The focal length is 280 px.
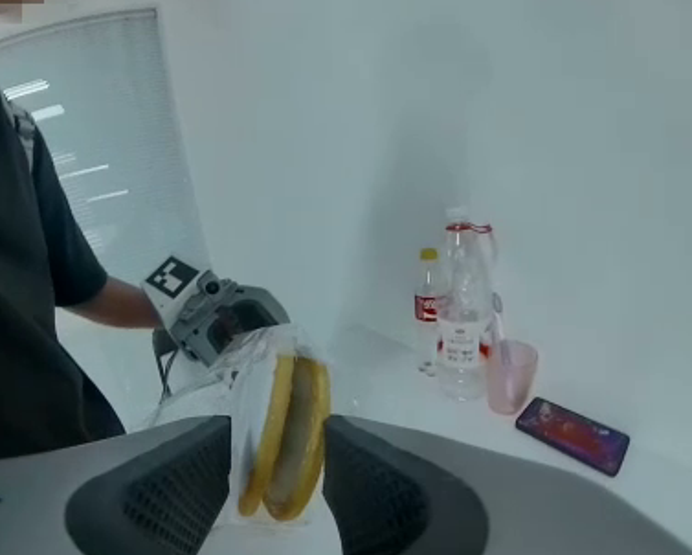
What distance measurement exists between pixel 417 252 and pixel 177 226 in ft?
3.84

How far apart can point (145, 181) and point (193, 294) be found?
1.21 meters

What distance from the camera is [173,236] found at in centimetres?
118.2

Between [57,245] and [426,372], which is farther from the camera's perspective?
[426,372]

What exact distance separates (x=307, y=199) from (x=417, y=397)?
1.823 ft

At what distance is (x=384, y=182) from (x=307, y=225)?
0.29 m

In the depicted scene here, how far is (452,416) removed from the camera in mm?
426

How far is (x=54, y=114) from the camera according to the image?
2.532ft

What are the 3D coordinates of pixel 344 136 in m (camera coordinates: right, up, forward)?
(0.005, 0.316, 0.596)

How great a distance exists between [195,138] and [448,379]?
141.7cm

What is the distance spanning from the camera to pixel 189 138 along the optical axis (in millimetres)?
1147

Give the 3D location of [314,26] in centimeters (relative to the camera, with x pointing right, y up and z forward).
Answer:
(-4.3, 60.2, 53.7)

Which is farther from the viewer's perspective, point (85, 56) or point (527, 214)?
point (85, 56)

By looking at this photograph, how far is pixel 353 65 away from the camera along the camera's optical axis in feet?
1.69

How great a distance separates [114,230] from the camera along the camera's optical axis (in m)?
1.03

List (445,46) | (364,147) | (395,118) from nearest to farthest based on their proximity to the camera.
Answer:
(445,46) < (395,118) < (364,147)

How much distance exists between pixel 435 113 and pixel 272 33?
23.43 inches

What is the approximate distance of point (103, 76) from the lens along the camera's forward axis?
871 mm

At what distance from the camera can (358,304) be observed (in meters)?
0.72

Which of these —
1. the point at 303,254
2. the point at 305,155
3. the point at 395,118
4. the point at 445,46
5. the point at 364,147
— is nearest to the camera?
the point at 445,46

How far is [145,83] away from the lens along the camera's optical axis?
993 millimetres

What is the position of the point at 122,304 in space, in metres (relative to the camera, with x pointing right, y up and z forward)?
(-0.354, -0.043, 0.350)

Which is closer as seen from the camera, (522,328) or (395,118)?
(522,328)
